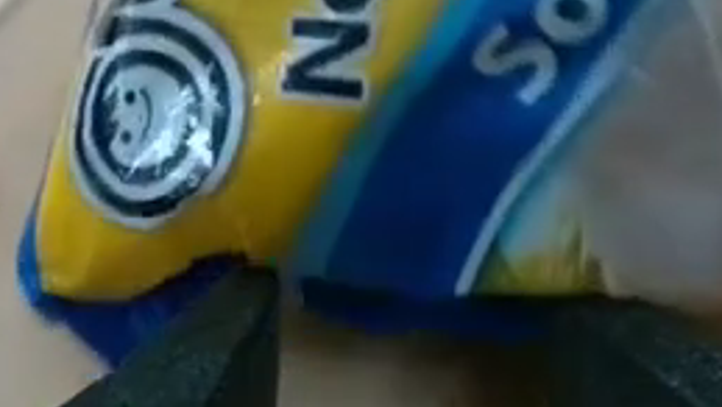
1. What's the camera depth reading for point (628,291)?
I'd estimate 0.098 m.
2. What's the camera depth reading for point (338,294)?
I'd estimate 0.107 m.
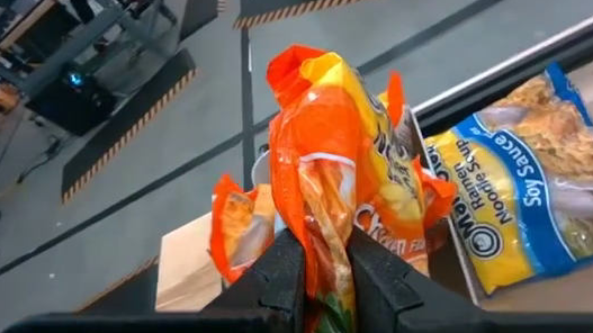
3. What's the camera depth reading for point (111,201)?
I'd estimate 2.234 m.
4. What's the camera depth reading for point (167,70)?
I'd estimate 2.735 m.
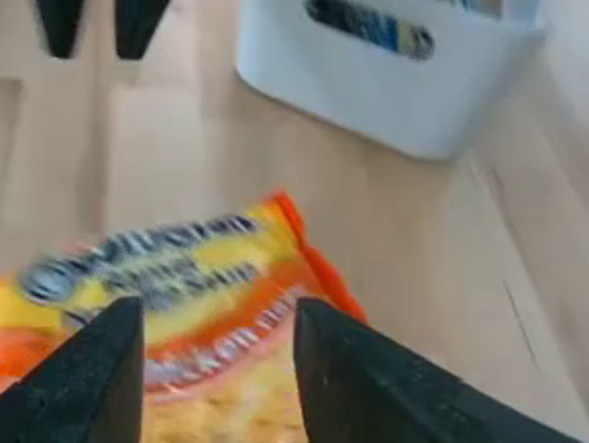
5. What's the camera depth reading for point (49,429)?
I'd estimate 0.060 m.
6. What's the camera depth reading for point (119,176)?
I'd estimate 0.278 m.
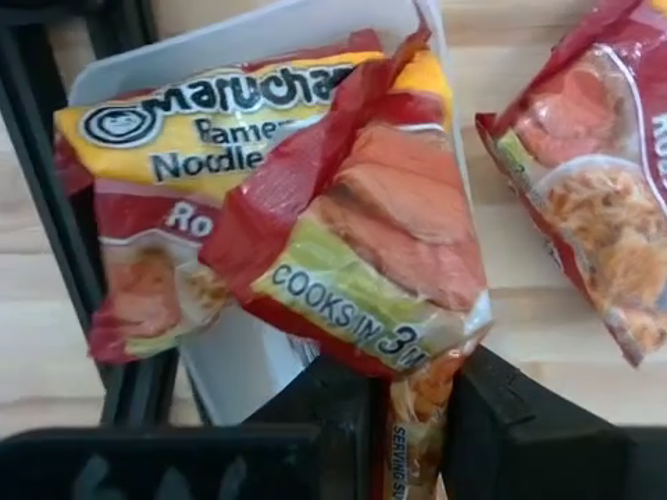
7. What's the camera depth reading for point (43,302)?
I'd estimate 0.278 m.
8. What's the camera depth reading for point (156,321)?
I'd estimate 0.184 m.
